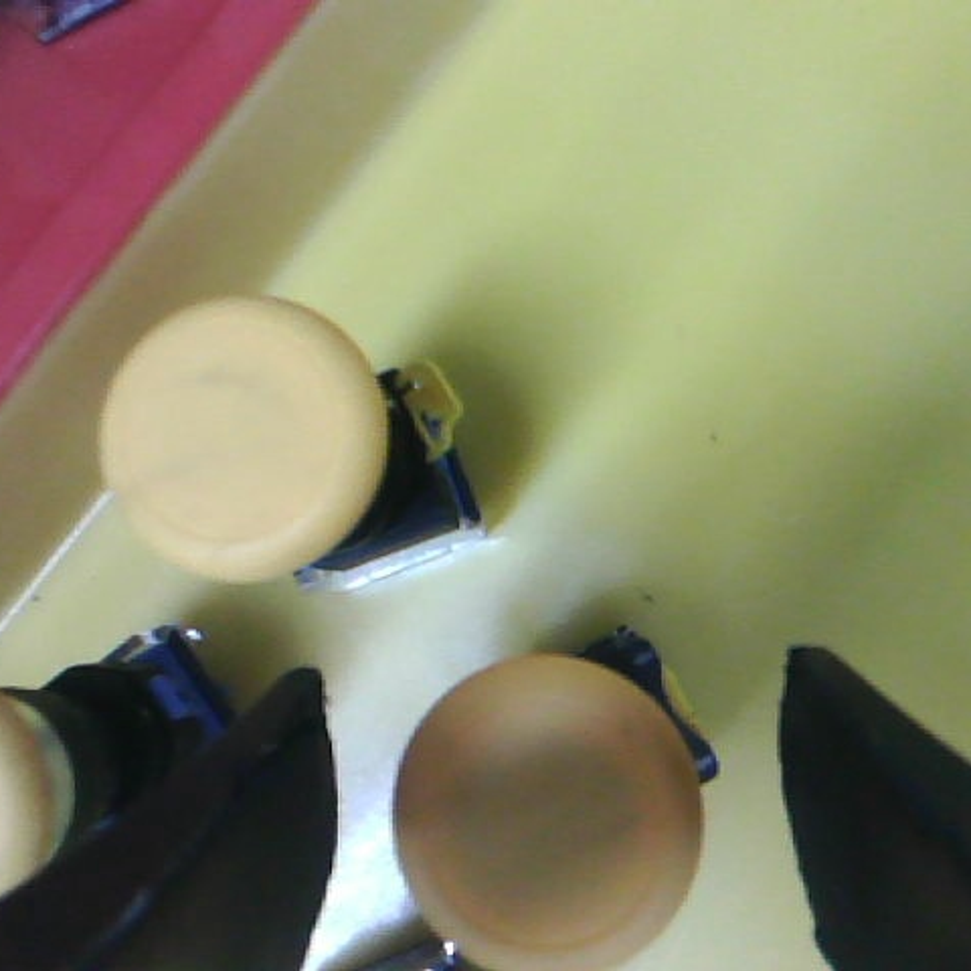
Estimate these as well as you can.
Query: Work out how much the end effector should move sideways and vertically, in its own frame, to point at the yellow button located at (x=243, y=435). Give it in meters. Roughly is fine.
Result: left by 0.04m; up by 0.03m
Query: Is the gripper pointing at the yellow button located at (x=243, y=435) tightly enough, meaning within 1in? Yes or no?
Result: no
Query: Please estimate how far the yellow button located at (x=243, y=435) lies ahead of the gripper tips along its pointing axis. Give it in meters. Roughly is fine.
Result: about 0.02m
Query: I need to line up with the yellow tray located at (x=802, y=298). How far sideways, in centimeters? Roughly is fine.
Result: right by 5cm
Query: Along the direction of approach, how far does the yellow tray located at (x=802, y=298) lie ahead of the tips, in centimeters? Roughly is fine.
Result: about 10cm
